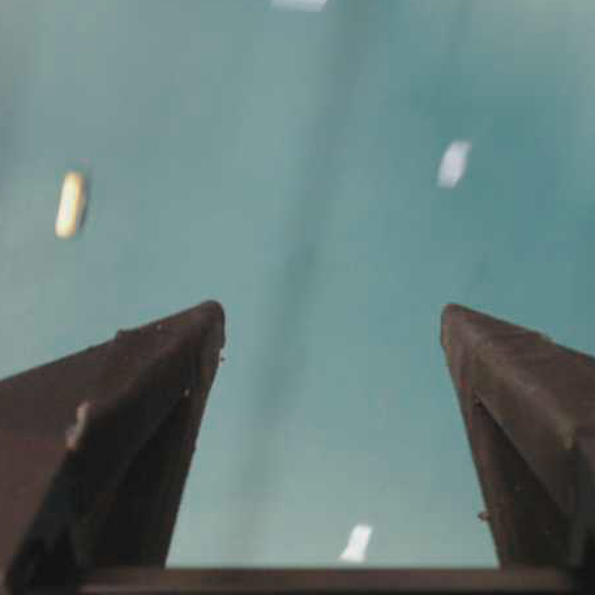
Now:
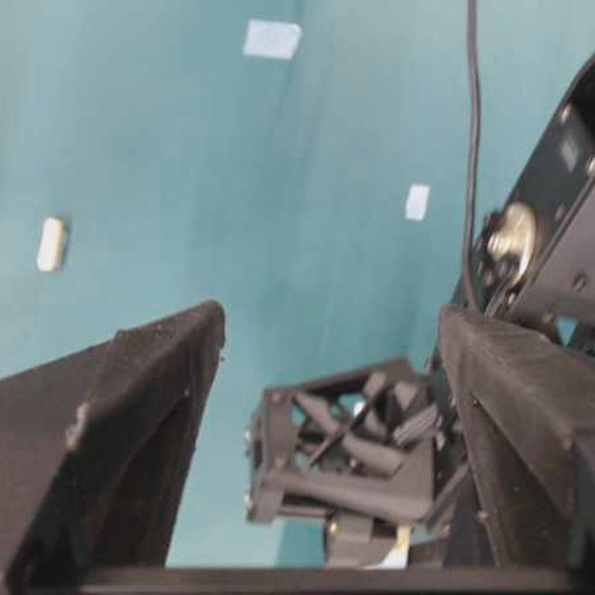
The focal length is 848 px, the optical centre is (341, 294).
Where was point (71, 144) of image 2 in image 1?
[89, 99]
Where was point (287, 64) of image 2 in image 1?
[321, 9]
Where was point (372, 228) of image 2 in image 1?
[408, 190]
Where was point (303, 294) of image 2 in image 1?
[335, 259]
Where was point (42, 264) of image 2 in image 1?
[61, 224]
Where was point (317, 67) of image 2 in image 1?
[351, 15]
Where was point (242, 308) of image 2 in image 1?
[270, 274]
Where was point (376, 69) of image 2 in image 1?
[414, 18]
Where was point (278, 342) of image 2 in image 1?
[308, 310]
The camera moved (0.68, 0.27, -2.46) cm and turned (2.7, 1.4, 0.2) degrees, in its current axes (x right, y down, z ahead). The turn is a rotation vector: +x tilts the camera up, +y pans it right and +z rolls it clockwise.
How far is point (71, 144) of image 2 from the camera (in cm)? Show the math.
In image 1: (89, 99)
Lens distortion: small
Without the rotation = (89, 99) rotated by (-2.7, -1.4, -0.2) degrees = (68, 140)
Parallax in y = 140 - 144 = -4 px, too small to triangulate
Depth ≈ 42.2 cm
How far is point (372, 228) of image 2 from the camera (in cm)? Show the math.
In image 1: (408, 190)
Lens distortion: small
Without the rotation = (408, 190) rotated by (-2.7, -1.4, -0.2) degrees = (387, 230)
Parallax in x = 387 - 372 = 15 px
Pixels from centre = 387 - 341 = 46 px
Depth = (focal length * move right - pixels from centre * move ahead) / parallax = (848 * 0.68 - 46 * (-2.46)) / 15 = (576.64 - (-113.16)) / 15 = 689.8 / 15 = 46.0 cm
